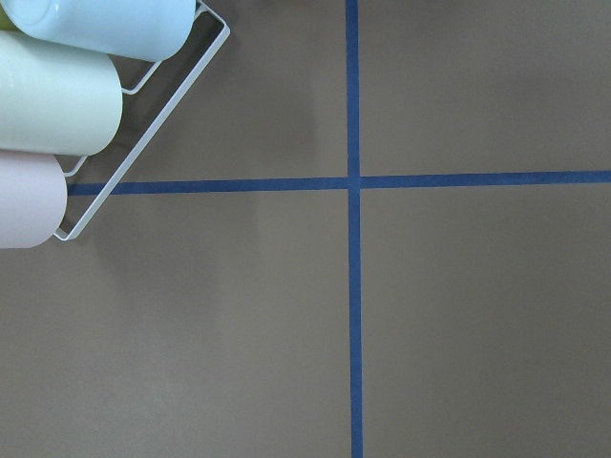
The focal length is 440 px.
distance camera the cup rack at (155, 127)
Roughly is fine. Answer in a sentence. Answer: The camera sees the cup rack at (155, 127) at a depth of 371 mm.
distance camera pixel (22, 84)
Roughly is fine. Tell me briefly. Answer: The camera sees pixel (22, 84) at a depth of 235 mm.
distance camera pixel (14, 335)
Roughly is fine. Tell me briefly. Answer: The camera sees pixel (14, 335) at a depth of 403 mm.
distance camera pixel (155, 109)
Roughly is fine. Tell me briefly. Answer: The camera sees pixel (155, 109) at a depth of 371 mm.
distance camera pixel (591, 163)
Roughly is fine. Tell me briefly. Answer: The camera sees pixel (591, 163) at a depth of 348 mm.
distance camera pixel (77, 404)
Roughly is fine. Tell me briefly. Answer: The camera sees pixel (77, 404) at a depth of 405 mm.
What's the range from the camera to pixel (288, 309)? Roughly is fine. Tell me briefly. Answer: The photo places pixel (288, 309) at a depth of 380 mm.
